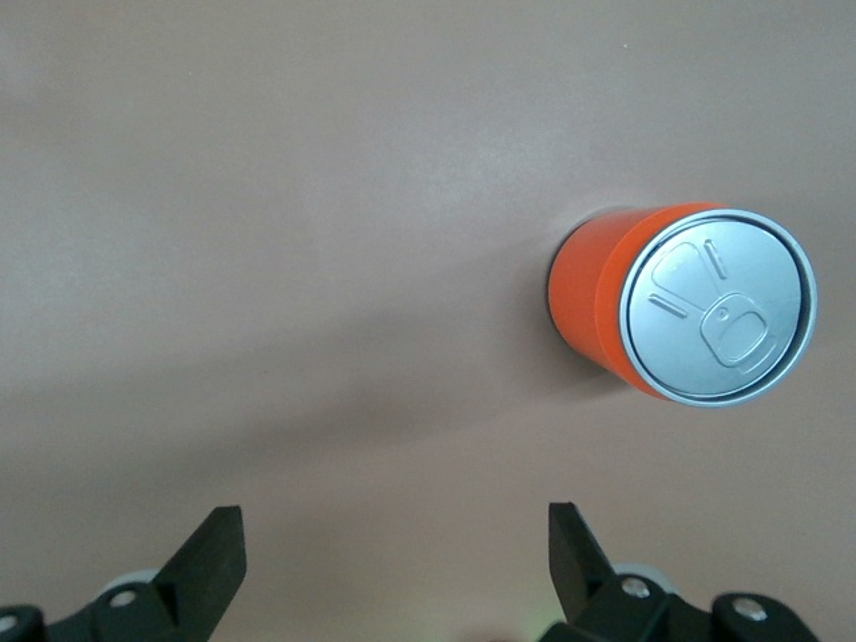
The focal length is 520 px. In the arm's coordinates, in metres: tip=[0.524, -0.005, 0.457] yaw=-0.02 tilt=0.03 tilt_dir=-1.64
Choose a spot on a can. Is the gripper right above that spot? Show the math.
Can: at (688, 297)
Spot straight below the gripper: (419, 315)
Error right in the picture ≈ 0.225 m
Error up in the picture ≈ 0.039 m
Picture right, in the arm's axes = (cos(yaw), sin(yaw)) = (cos(-0.02), sin(-0.02)) = (1.000, -0.020)
Picture up, in the arm's axes = (-sin(yaw), cos(yaw)) = (0.020, 1.000)
Move = error right × picture right + error up × picture up = 0.225 × (1.000, -0.020) + 0.039 × (0.020, 1.000) = (0.226, 0.035) m
New position = tip + move = (0.524, -0.005) + (0.226, 0.035) = (0.750, 0.030) m
Distance to move = √(0.226² + 0.035²) = 0.229 m
Lined up (within 0.02 m)? 0.229 ≥ 0.02, so no
